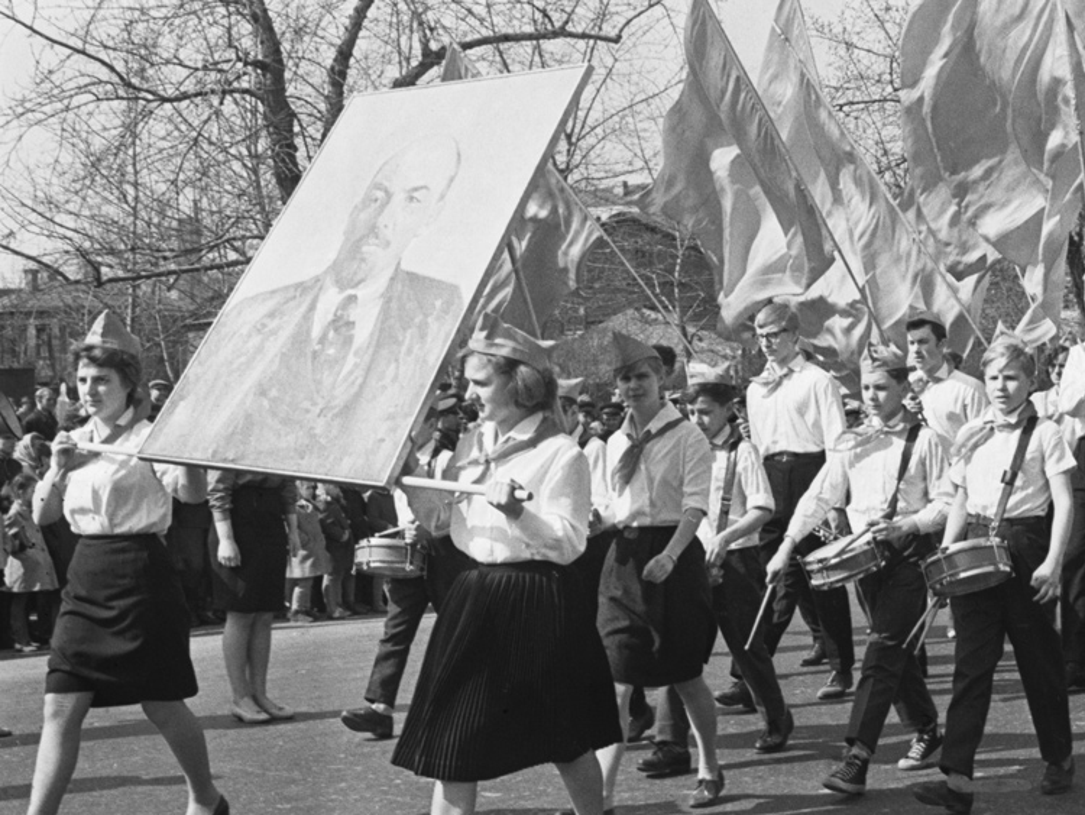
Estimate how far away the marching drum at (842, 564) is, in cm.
770.3
